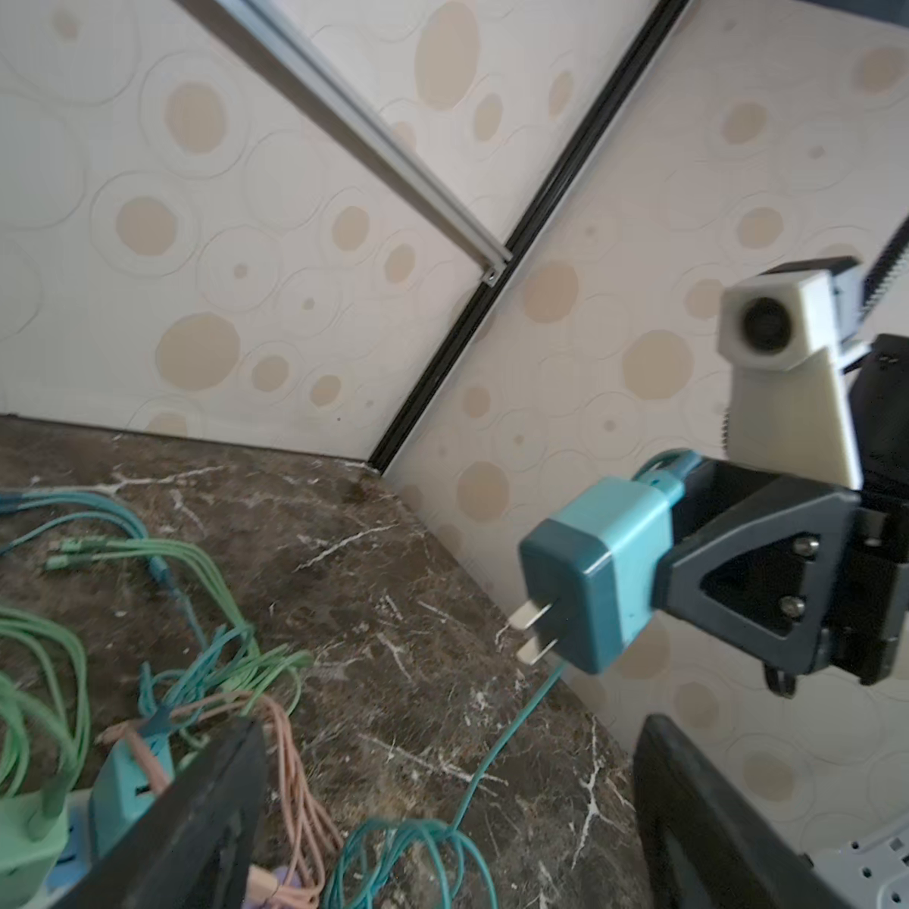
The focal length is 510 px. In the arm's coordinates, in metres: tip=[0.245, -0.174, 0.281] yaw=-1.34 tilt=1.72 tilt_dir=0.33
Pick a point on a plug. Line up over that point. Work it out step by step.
Plug: at (591, 557)
Where the gripper would land: below the picture
Error right in the picture ~ 0.030 m
Error up in the picture ~ 0.053 m
Picture right, in the arm's axes = (cos(yaw), sin(yaw)) = (cos(-1.34), sin(-1.34)) = (0.229, -0.973)
Picture up, in the arm's axes = (-sin(yaw), cos(yaw)) = (0.973, 0.229)
Move = error right * picture right + error up * picture up = 0.030 * (0.229, -0.973) + 0.053 * (0.973, 0.229) = (0.058, -0.017) m
Target = tip + move = (0.245, -0.174) + (0.058, -0.017) = (0.303, -0.191) m
Length of the move = sqrt(0.058**2 + (-0.017)**2) = 0.060 m
Lined up already (within 0.02 m)? 0.060 >= 0.02, so no
